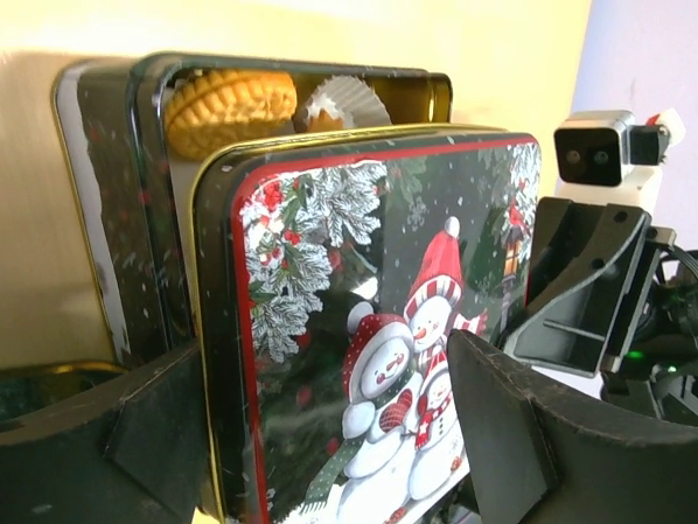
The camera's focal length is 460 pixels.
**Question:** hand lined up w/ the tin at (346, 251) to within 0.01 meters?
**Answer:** No

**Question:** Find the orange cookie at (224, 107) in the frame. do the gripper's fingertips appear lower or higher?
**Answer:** The gripper's fingertips are lower in the frame.

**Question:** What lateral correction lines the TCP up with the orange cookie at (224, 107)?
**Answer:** Looks like 0.036 meters to the left.

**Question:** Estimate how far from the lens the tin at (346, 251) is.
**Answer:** About 0.129 meters from the camera.

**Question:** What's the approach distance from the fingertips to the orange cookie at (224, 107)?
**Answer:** 0.055 meters more.

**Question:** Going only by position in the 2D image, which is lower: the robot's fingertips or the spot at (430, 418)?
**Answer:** In the 2D image, the spot at (430, 418) appears lower than the robot's fingertips.

